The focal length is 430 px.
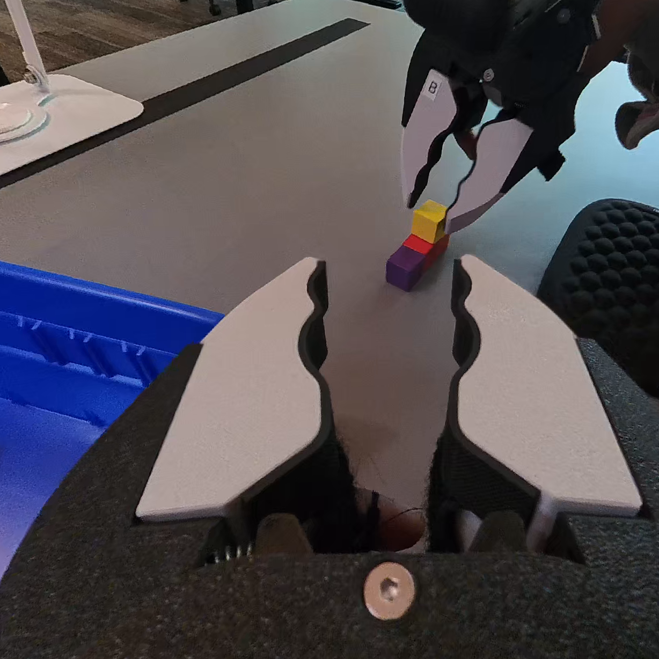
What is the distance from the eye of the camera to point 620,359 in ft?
0.777

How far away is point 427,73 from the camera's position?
0.755ft

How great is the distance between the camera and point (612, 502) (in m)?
0.060

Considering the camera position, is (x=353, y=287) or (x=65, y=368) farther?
(x=353, y=287)

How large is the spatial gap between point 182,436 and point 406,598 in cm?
4.5

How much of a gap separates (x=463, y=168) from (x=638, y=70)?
0.582ft

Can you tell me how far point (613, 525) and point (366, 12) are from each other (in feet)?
2.856

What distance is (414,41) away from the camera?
24.12 inches

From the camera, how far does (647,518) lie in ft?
0.188

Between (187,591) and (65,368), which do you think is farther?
(65,368)

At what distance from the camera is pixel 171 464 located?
7.5cm

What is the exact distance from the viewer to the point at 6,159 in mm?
412

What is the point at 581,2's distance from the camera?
0.166 m

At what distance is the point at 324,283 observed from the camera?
4.69 inches

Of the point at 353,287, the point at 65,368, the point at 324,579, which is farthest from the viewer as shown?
the point at 353,287

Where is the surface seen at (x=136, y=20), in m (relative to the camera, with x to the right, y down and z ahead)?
(-1.169, -1.928, 2.700)

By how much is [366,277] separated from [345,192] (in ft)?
0.349

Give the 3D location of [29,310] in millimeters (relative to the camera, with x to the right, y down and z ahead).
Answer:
(-117, -10, 191)

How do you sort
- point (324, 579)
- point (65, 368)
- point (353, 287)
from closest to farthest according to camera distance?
point (324, 579), point (65, 368), point (353, 287)

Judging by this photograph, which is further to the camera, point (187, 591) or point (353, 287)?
point (353, 287)

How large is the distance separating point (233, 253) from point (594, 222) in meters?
0.279

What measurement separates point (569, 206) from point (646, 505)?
363mm

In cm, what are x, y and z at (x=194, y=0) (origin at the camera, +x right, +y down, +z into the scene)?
(-91.1, -228.2, 294.2)
